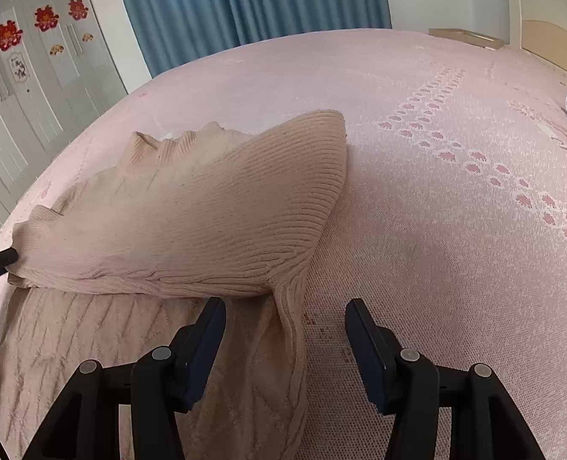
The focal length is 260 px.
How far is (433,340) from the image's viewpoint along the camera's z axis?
98mm

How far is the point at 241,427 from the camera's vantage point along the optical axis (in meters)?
0.09

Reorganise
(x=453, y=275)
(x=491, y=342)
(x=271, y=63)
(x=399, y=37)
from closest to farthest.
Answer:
1. (x=491, y=342)
2. (x=453, y=275)
3. (x=271, y=63)
4. (x=399, y=37)

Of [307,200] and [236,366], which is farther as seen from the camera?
[307,200]

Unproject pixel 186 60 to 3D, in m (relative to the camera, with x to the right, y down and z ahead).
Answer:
(-0.788, -1.384, 1.701)

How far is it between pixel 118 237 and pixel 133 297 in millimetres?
68

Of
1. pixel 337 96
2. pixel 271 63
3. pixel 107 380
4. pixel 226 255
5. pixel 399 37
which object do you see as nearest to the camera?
pixel 107 380

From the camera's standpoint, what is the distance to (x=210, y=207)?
0.598 ft

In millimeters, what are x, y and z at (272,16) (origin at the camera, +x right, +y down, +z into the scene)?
(-82, -1548, 1430)

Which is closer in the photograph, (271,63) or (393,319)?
(393,319)

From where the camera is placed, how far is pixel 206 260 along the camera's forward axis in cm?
15.1

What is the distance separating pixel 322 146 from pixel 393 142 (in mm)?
70

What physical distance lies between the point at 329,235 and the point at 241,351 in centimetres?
8.3

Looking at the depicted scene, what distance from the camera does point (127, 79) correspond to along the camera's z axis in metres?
1.83

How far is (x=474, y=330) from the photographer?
9.2 centimetres

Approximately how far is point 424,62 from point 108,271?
613 millimetres

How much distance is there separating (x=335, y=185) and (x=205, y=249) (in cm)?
9.3

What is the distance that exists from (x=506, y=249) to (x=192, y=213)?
210 mm

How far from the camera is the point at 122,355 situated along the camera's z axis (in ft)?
0.41

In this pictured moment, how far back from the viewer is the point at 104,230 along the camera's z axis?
0.683ft

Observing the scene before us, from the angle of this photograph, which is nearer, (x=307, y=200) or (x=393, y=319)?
(x=393, y=319)

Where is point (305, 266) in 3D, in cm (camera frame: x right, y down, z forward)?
(1.2, 2.0, 14.2)

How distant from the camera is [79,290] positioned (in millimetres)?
166
